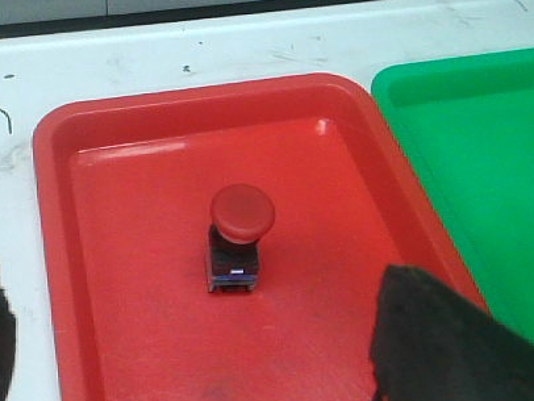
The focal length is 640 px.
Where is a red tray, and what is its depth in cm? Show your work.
Location: (220, 399)
Edges: (54, 323), (469, 276)
Span in pixels = √((469 − 54)² + (323 − 276)²) = 418 px
True span ≈ 25.9 cm
Distance from the camera = focal length × true span / span in pixels = 640 × 25.9 / 418 = 39.7 cm
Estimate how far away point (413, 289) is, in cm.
9.7
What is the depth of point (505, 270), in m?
0.450
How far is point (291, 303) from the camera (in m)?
0.421
